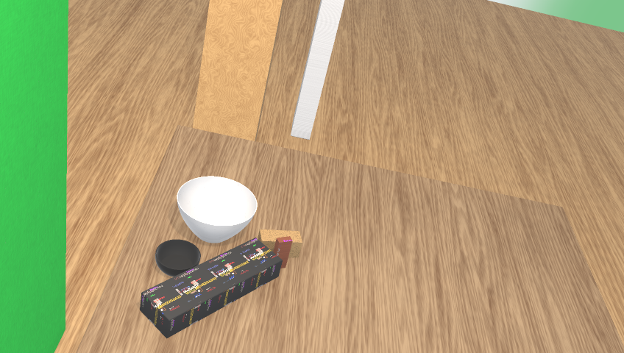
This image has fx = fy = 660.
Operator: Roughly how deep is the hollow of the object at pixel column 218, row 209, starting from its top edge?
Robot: 2.8 inches
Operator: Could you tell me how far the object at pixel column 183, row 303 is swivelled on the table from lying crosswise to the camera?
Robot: 46 deg
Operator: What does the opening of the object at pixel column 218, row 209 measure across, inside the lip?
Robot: 5.5 inches
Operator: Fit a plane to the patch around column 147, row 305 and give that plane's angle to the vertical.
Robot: 0 deg
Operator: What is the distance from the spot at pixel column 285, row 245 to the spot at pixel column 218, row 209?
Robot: 6.7 inches
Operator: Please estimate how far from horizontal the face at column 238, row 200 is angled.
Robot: 64 deg
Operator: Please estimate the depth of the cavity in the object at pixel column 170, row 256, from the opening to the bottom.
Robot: 1.0 inches
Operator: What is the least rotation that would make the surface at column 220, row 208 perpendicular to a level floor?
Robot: 35 deg
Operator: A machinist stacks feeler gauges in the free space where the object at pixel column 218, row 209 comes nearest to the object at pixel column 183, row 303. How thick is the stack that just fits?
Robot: 0.9 inches
